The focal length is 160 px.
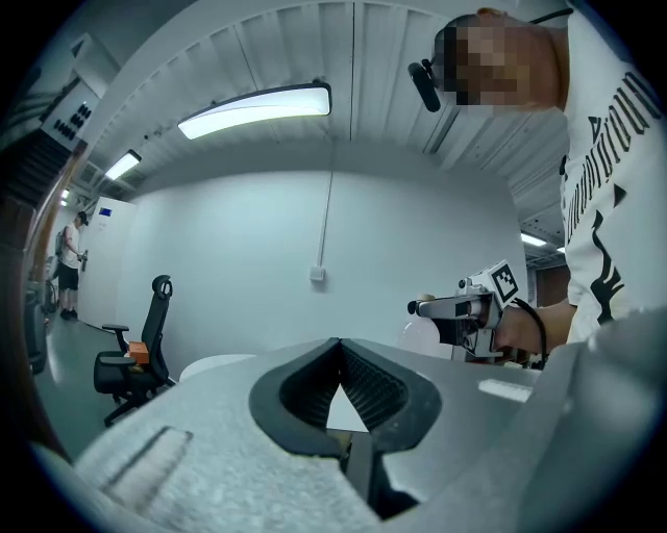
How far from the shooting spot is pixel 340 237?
108.1 cm

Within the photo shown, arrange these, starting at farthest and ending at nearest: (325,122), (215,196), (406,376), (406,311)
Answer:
(215,196) > (325,122) > (406,311) > (406,376)

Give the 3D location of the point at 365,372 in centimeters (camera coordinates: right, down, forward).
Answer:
(1.7, 6.0, 7.6)

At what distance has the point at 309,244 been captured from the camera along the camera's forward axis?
1.084 meters

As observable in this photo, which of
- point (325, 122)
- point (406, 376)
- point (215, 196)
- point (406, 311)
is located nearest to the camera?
point (406, 376)

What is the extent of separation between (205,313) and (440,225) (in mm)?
1983

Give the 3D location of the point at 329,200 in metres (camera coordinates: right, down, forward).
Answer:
(-0.041, -0.488, 1.141)

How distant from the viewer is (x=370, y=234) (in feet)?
3.532

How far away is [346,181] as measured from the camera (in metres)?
1.168

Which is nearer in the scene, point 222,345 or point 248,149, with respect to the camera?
point 222,345

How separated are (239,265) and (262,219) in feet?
1.324

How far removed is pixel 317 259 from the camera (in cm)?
106.0

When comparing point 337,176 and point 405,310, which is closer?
point 405,310

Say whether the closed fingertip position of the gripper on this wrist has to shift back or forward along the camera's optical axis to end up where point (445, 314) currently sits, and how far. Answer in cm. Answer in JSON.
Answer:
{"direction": "forward", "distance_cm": 9.9}

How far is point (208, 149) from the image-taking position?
130.5cm

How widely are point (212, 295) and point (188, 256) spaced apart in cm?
48.8

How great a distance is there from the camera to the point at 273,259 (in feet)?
3.533

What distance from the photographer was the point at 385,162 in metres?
1.195

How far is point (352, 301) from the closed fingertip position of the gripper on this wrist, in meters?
0.913

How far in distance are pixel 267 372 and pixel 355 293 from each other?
38.16 inches

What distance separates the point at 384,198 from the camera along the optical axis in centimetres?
112.7

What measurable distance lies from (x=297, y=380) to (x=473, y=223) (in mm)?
1619

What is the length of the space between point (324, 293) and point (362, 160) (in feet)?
3.749

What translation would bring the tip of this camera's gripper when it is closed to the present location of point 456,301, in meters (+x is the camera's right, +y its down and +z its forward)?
(0.182, 0.004, 0.097)

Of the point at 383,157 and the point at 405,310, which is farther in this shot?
the point at 383,157

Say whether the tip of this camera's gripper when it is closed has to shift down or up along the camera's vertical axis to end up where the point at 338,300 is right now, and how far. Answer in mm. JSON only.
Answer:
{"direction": "down", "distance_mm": 179}

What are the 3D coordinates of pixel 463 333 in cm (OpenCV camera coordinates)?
(23.1, 12.5, 22.5)
